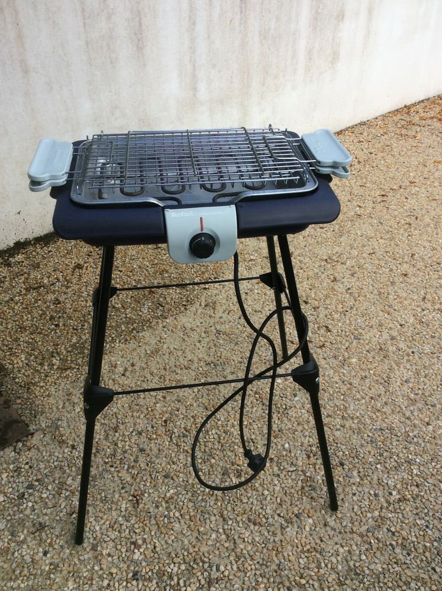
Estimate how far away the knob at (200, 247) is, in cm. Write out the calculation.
Edge pixels: (202, 232), (202, 259)
Physical span: about 4.9 cm
Span in the image = 259 - 232 = 27 px
Focal length: about 550 px
Depth = focal length * physical span / span in the image = 550 * 4.9 / 27 = 99.8 cm
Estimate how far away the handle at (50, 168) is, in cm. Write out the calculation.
Edge pixels: (45, 139), (45, 190)
Physical span: about 9.8 cm
Span in the image = 190 - 139 = 51 px
Depth = focal length * physical span / span in the image = 550 * 9.8 / 51 = 105.7 cm
